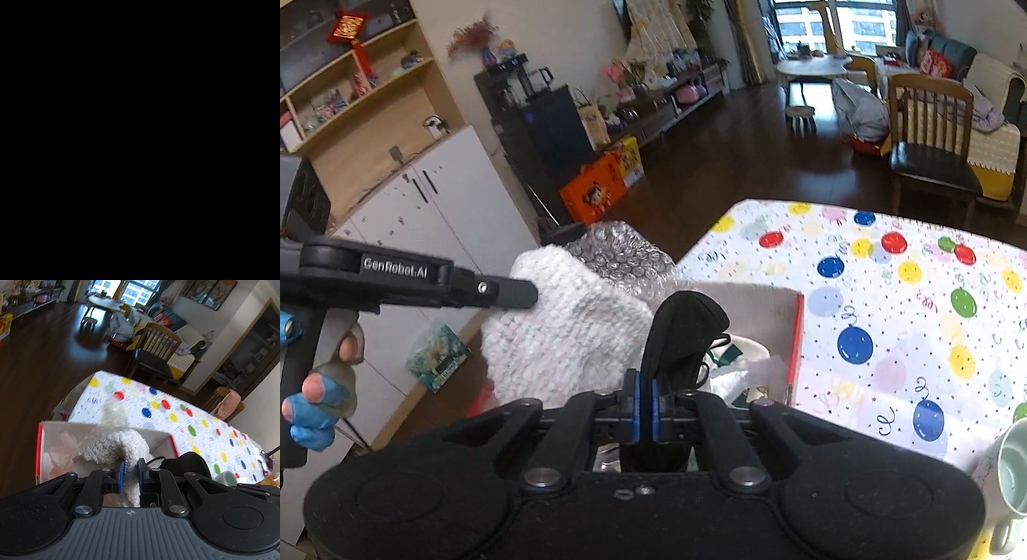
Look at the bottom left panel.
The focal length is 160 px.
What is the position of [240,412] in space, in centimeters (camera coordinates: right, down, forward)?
(95.6, -7.3, 132.3)

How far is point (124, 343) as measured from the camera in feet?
7.517

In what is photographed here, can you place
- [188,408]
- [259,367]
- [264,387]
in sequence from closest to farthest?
1. [188,408]
2. [264,387]
3. [259,367]

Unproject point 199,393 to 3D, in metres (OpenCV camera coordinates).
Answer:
(1.024, -0.464, 2.645)

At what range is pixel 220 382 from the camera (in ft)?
10.782

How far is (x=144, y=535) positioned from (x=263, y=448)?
138.6cm

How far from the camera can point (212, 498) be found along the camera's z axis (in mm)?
63

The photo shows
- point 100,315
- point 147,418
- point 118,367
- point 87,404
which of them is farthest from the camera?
point 100,315

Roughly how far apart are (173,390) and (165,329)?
918 millimetres

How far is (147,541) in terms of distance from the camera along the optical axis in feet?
0.141

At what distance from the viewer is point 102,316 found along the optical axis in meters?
3.113

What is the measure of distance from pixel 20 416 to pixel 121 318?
6.395ft

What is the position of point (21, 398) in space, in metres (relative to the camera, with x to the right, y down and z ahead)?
(-0.996, -0.190, 1.094)

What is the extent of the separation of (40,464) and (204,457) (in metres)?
0.527

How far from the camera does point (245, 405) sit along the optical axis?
4.214ft

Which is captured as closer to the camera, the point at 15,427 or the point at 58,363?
the point at 15,427

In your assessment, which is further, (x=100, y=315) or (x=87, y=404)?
(x=100, y=315)

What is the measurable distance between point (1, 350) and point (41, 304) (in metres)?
1.731

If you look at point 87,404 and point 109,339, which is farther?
point 109,339

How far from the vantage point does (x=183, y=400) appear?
224.8cm

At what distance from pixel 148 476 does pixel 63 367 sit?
1791mm

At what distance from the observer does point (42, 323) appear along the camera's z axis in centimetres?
196.7

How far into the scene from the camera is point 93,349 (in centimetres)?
206.2
